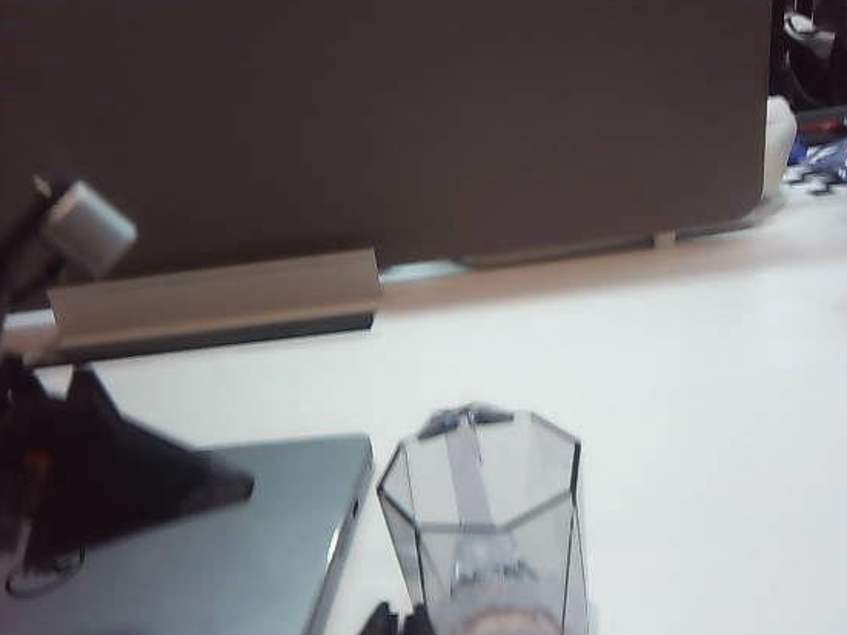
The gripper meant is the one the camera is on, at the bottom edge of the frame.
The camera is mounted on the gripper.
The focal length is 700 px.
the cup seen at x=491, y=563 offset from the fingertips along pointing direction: 12 cm
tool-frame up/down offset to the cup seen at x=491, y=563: down by 12 cm
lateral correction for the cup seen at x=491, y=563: right
